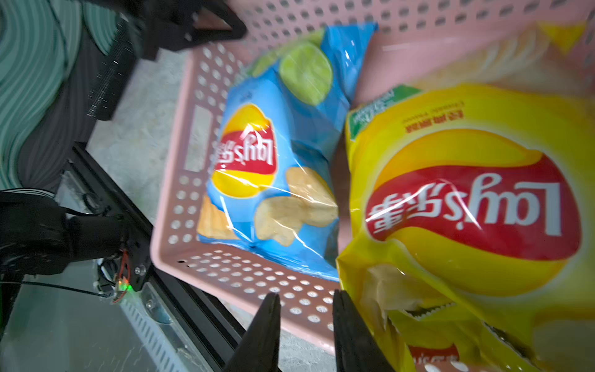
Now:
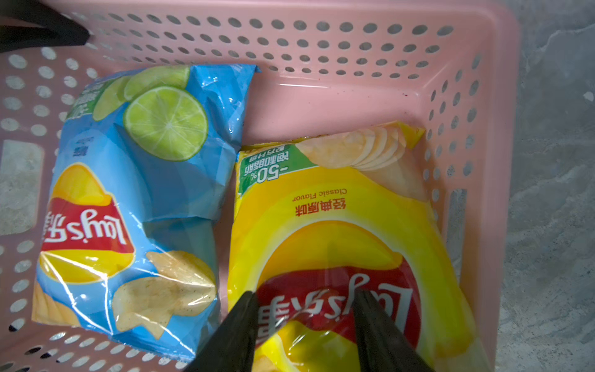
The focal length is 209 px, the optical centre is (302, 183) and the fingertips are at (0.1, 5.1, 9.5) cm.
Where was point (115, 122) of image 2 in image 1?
[274, 69]
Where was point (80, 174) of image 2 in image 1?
[248, 111]
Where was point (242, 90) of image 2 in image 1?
[362, 47]
